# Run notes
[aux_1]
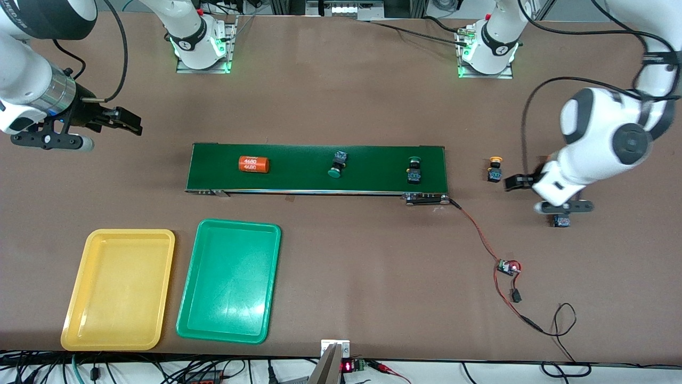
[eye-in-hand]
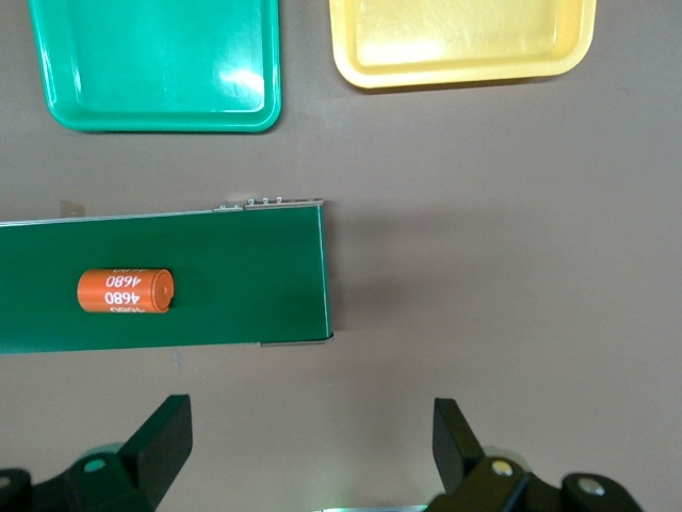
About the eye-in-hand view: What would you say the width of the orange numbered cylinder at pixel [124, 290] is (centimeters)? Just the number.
4.4
